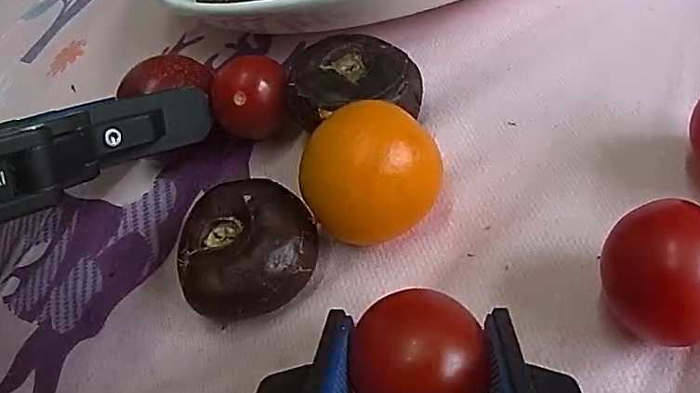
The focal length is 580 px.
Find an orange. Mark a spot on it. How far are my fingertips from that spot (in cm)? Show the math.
Where the fingertips would meet: pixel (424, 342), depth: about 12.9 cm
Orange: pixel (372, 168), depth: about 13.4 cm
Ahead = object depth - fingertip depth = 13.4 - 12.9 = 0.5 cm
Right of the fingertips: about -1.2 cm
Down from the fingertips: about -4.0 cm
Total distance = sqrt(ahead^2 + right^2 + down^2) = sqrt(0.5^2 + (-1.2)^2 + (-4.0)^2) = 4.2 cm
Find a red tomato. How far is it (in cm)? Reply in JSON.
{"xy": [666, 261], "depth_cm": 10.4}
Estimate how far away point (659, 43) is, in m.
0.175
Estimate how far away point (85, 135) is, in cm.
13.6
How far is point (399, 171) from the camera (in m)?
0.136
